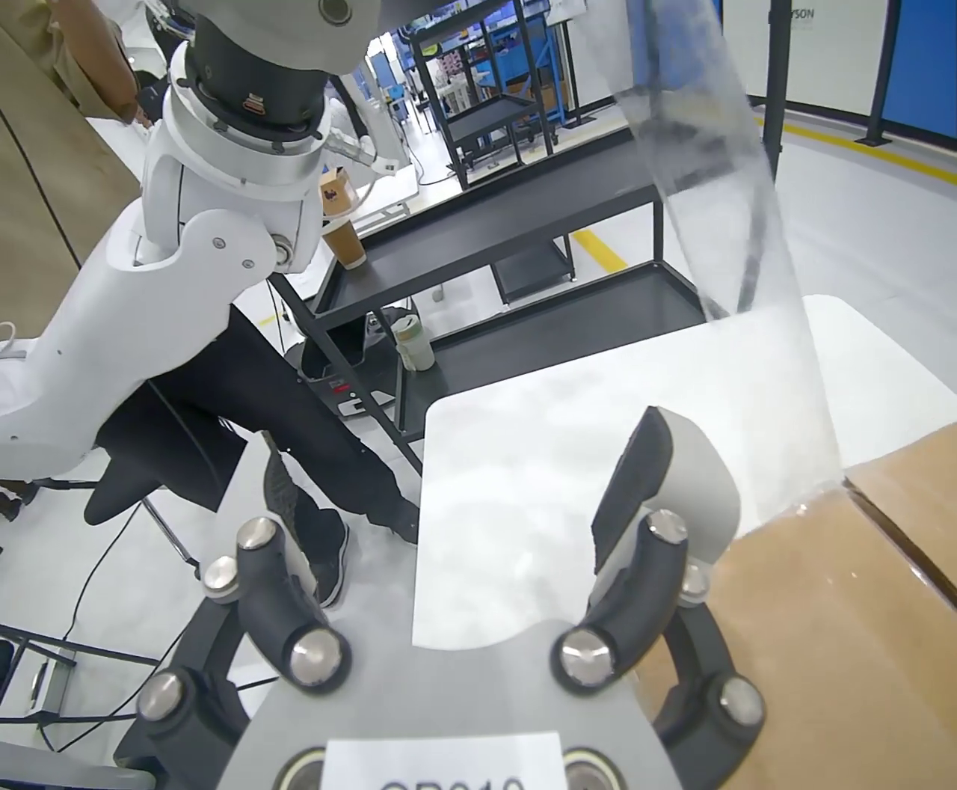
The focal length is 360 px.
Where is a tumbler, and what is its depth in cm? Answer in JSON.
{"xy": [414, 344], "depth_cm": 84.5}
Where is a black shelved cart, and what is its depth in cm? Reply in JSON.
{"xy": [508, 224], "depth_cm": 59.6}
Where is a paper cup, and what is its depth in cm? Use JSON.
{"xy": [343, 239], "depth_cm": 66.8}
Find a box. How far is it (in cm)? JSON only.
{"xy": [822, 597], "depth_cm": 14.4}
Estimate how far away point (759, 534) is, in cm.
17.2
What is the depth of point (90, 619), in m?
1.13
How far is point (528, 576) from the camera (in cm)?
35.0
